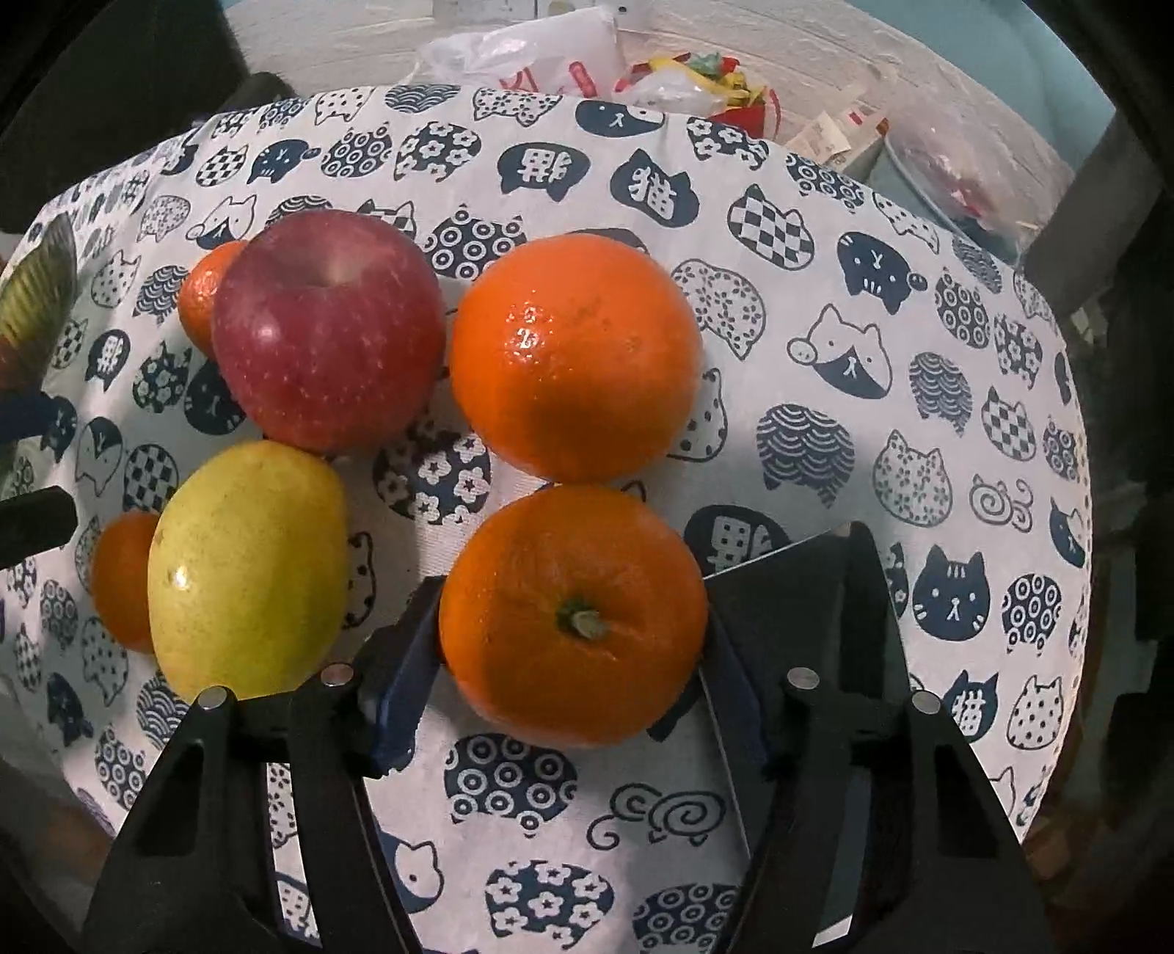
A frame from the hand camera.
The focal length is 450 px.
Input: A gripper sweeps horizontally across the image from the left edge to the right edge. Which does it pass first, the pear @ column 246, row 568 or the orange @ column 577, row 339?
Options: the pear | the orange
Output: the pear
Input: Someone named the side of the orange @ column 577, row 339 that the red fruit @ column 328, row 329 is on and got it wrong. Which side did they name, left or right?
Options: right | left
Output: right
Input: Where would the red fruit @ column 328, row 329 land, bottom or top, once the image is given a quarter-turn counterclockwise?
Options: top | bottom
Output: bottom
